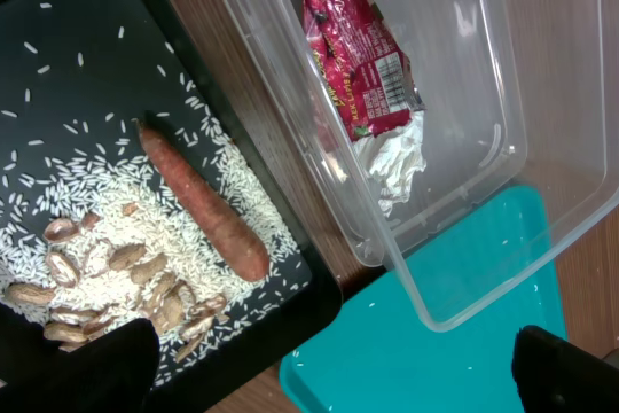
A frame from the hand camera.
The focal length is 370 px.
1. Compared with the carrot, which side is the teal tray at (377, 365) on in the image, left or right?
1: left 2: right
2
2. Ignoring horizontal offset, is the carrot down or up from the teal tray at (377, 365) in the frame?
1: down 2: up
2
3. The teal tray at (377, 365) is the target. Does the carrot need to go farther from the camera or closer to it to reach it? Pick one.
1: closer 2: farther
2
4. From what you can see, is the carrot too wide to fit between fingers opened to 1 cm?
1: No 2: Yes
2
